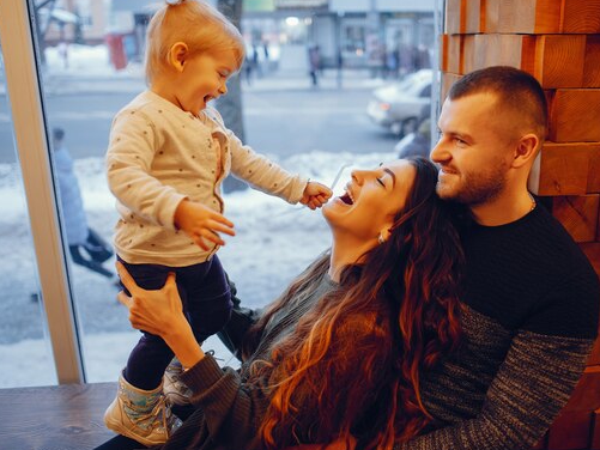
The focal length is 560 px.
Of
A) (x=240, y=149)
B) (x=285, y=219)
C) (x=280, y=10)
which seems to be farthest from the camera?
(x=285, y=219)

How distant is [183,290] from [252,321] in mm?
338

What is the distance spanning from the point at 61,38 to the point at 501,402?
1.88 m

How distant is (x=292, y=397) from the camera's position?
1.26 metres

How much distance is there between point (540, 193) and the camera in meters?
1.27

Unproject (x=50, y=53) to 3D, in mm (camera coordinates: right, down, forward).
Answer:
(-888, -614, 2054)

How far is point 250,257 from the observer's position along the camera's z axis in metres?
3.10

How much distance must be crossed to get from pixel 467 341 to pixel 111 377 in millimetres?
1748

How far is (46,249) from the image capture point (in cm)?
196

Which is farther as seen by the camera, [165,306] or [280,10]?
[280,10]

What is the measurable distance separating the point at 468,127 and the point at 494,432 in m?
0.63

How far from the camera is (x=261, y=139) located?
293 cm

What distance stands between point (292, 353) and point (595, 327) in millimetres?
648

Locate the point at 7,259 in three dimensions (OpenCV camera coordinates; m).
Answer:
(-1.45, 0.17, 2.88)

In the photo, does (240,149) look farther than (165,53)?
Yes

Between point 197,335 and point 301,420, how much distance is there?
39cm

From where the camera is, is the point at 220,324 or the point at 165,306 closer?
the point at 165,306

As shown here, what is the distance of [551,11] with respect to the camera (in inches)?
46.4

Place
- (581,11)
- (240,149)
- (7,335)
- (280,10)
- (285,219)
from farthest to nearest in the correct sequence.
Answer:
(285,219) → (7,335) → (280,10) → (240,149) → (581,11)

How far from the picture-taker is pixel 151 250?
1.33 m

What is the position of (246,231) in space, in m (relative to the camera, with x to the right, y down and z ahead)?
(-0.29, 0.03, 3.03)

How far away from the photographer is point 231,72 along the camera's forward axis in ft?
4.29

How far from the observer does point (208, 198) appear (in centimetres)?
135
